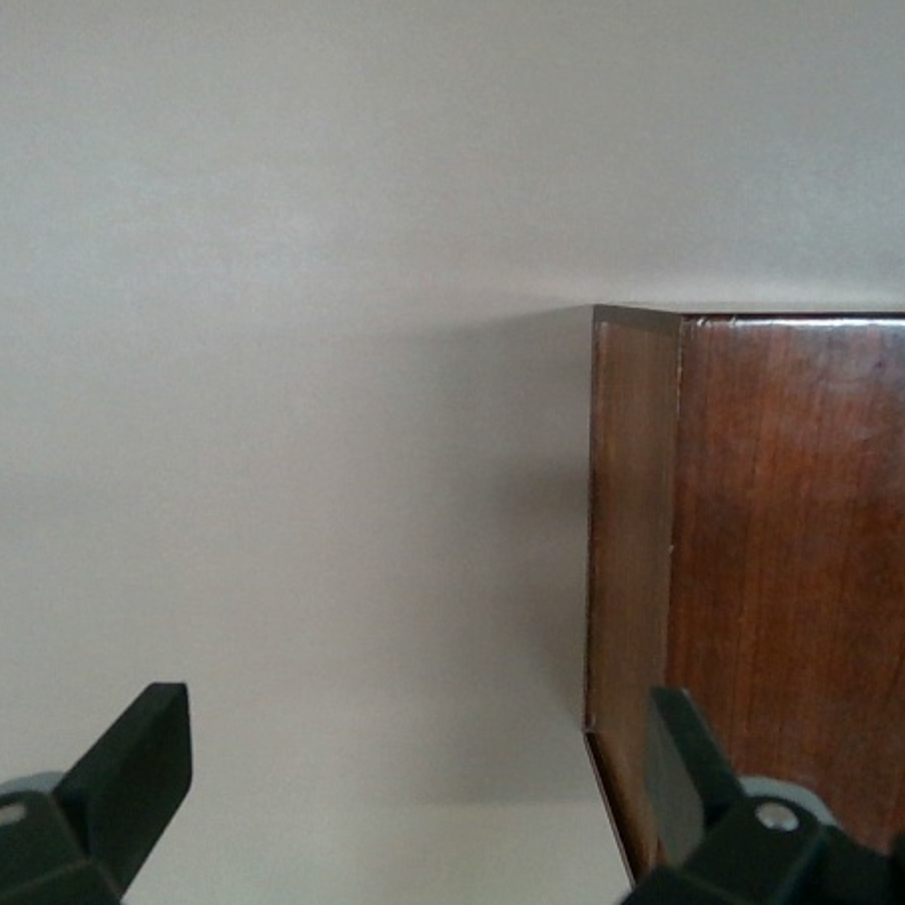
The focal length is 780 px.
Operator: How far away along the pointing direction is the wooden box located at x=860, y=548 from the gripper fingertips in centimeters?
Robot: about 21.8 cm
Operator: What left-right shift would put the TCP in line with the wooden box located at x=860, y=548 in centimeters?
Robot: right 20.6 cm
